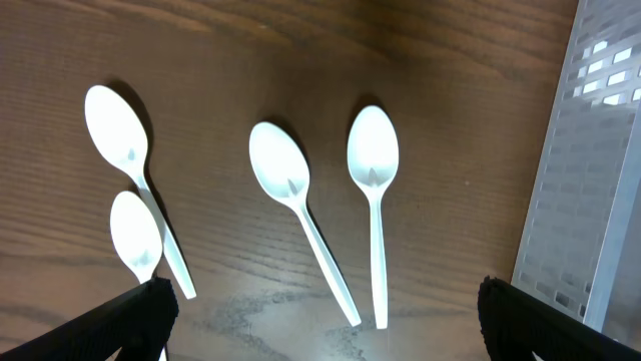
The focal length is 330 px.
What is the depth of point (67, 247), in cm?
24.7
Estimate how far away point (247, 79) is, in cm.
24.3
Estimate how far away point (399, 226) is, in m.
0.249
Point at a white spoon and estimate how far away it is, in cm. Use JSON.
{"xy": [114, 125], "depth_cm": 23.3}
